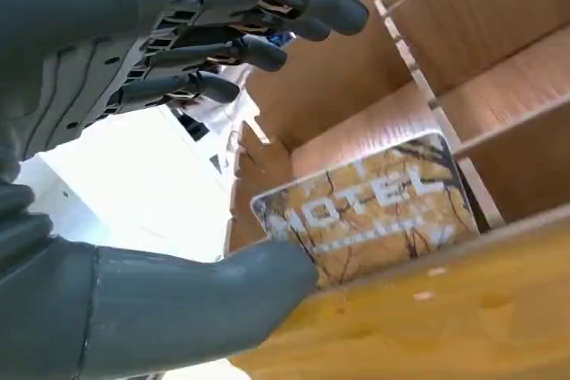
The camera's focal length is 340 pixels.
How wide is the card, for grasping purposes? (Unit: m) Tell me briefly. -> For the card, the width is 0.046 meters.
